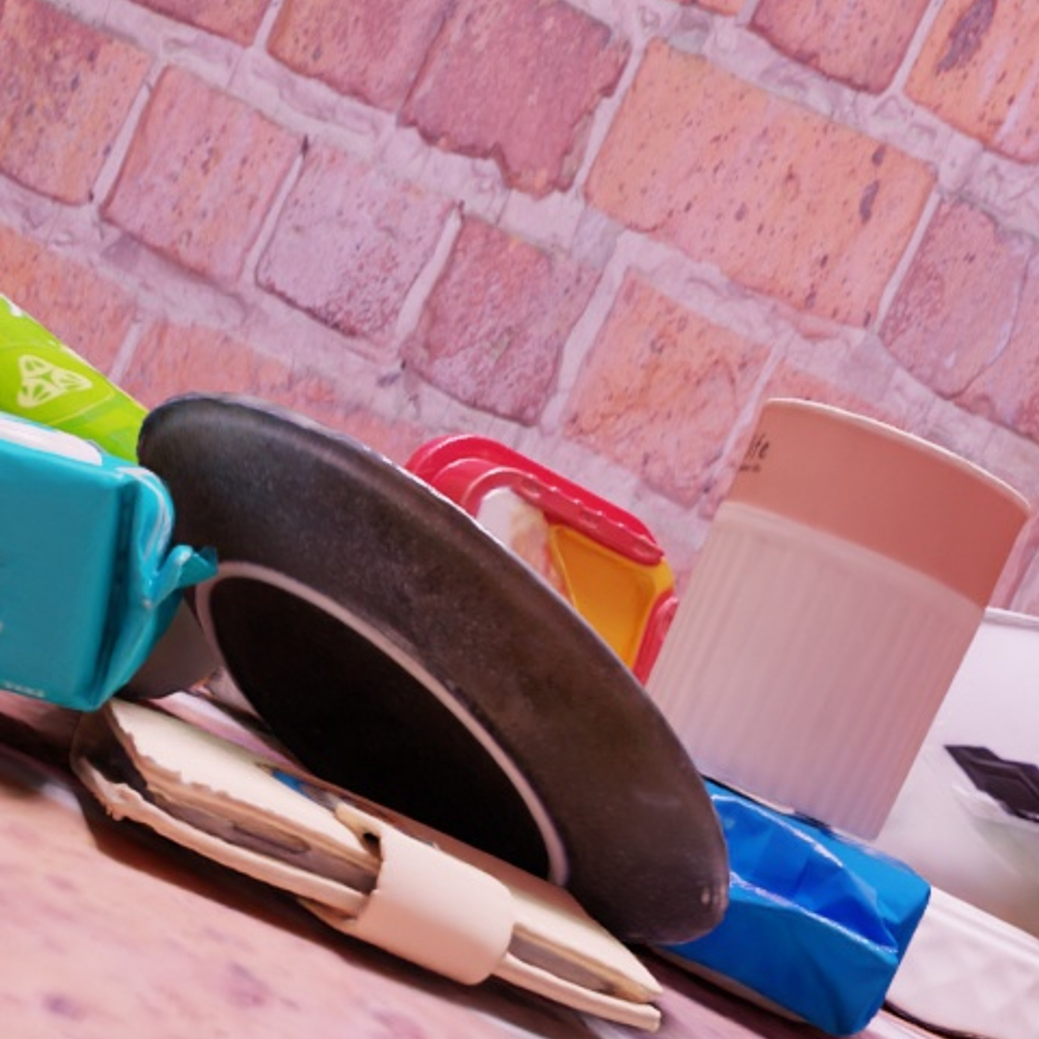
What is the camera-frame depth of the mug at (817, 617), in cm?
58.7
